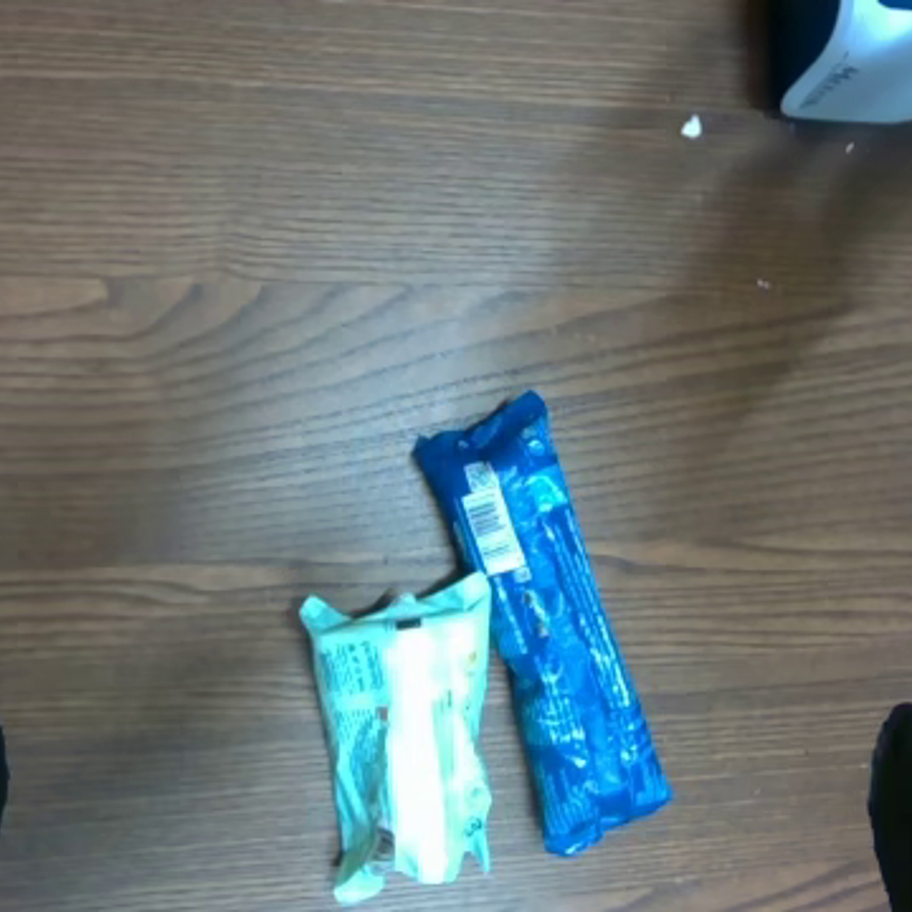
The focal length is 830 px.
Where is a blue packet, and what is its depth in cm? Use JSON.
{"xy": [492, 469], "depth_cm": 35.1}
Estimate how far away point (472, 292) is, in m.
0.38
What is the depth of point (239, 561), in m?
0.36
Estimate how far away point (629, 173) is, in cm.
39.9
